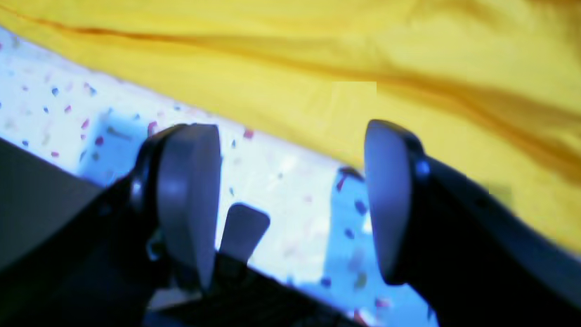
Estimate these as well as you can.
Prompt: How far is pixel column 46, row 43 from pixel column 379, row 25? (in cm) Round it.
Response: 31 centimetres

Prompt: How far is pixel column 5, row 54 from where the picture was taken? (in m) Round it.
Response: 0.37 metres

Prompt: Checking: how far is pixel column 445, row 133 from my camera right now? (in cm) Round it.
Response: 26 centimetres

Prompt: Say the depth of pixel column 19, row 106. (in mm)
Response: 351 millimetres

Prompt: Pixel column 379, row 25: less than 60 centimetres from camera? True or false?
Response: true

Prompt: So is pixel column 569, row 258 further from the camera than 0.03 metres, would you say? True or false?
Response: true

